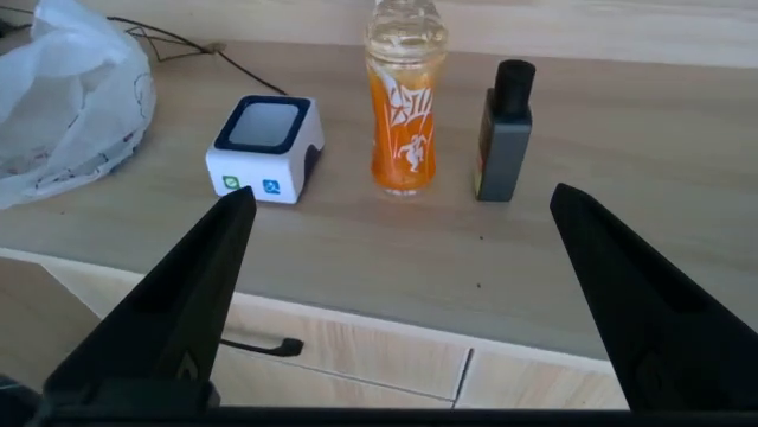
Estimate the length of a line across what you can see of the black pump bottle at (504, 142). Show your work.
True span ≈ 14.0 cm
Edges: (500, 201), (511, 59)
Span in the image = √((511 − 500)² + (201 − 59)²) = 142 px
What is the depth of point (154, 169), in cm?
47.3
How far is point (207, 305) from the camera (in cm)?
8.4
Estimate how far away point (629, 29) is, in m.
0.557
